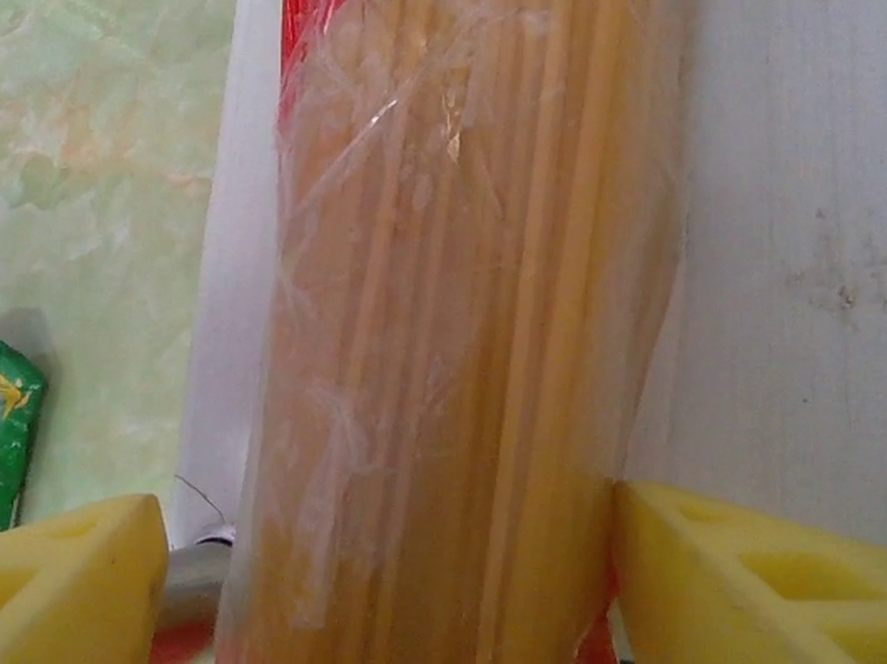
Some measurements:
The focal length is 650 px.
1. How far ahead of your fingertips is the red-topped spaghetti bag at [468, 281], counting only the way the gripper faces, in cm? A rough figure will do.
1
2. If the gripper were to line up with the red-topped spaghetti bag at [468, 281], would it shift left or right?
right
